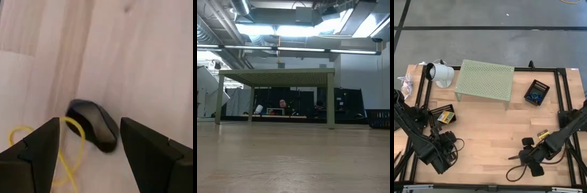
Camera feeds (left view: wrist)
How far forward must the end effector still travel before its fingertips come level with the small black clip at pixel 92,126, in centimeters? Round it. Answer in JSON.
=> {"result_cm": 2}
